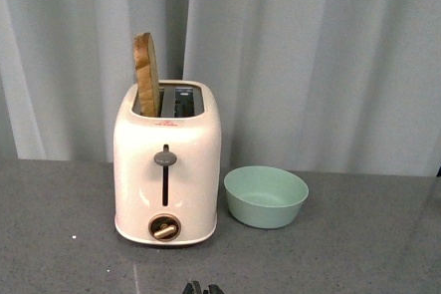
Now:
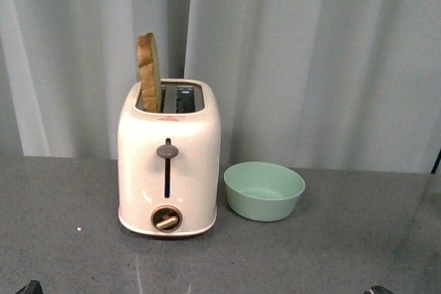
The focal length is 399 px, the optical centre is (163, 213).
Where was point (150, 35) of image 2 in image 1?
[147, 35]
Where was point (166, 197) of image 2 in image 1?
[164, 205]
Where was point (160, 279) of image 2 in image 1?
[158, 291]
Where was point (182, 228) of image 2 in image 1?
[181, 237]
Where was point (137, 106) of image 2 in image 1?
[134, 109]
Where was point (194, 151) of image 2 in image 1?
[193, 158]
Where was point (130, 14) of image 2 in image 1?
[127, 13]
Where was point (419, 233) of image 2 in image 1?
[426, 241]
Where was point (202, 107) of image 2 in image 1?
[201, 110]
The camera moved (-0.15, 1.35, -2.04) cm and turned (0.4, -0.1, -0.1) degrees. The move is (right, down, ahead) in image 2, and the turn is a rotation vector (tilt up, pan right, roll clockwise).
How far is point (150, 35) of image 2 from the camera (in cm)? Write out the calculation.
Same point in image 1: (147, 35)
Lens distortion: small
Without the rotation = (147, 35) rotated by (-0.4, 0.1, 0.1) degrees = (148, 38)
Disparity in y = 38 − 35 = 3 px, too small to triangulate
Depth ≈ 51.1 cm
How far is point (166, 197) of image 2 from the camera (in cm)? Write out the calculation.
Same point in image 1: (164, 205)
Lens distortion: small
Without the rotation = (164, 205) rotated by (-0.4, 0.1, 0.1) degrees = (165, 208)
Disparity in y = 208 − 197 = 11 px
Pixels from centre = 208 − 213 = -5 px
Depth = (focal length × move down − pixels from centre × move ahead) ÷ disparity = (399 × 1.35 − (-5) × (-2.04)) ÷ 11 = (538.65 − 10.2) ÷ 11 = 528.45 ÷ 11 = 48.0 cm
